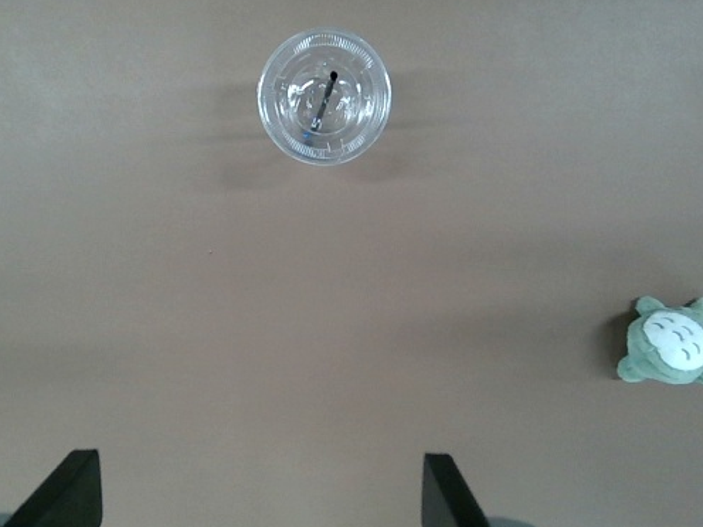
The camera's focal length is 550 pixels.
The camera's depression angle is 76 deg.
